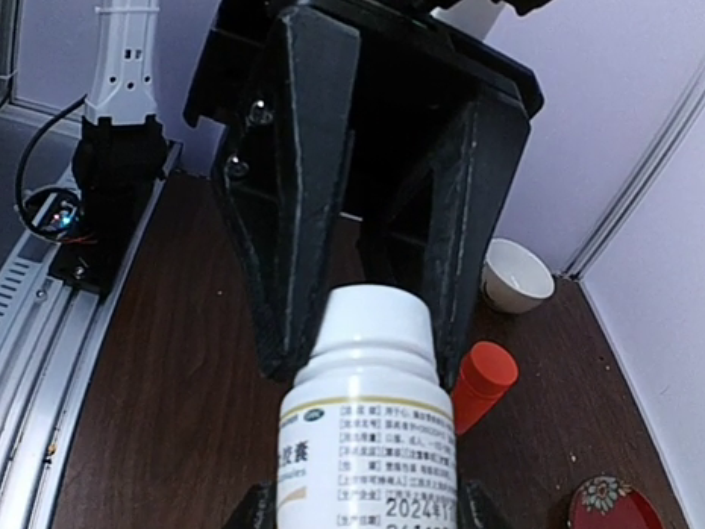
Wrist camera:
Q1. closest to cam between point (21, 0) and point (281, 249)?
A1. point (281, 249)

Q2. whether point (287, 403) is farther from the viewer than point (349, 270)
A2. no

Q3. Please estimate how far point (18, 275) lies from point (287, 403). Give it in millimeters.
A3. 475

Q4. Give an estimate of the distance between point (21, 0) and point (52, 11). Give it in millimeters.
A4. 52

